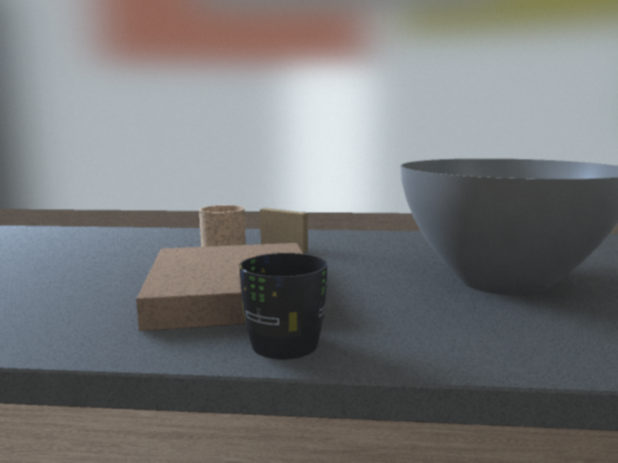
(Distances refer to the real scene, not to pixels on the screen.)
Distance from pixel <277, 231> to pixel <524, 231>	351 millimeters
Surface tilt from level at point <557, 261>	55 degrees
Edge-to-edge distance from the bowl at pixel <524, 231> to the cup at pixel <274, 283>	144 millimeters
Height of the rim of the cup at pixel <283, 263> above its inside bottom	66 millimeters
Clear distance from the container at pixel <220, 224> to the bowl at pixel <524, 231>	218 millimeters
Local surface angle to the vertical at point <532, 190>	7 degrees
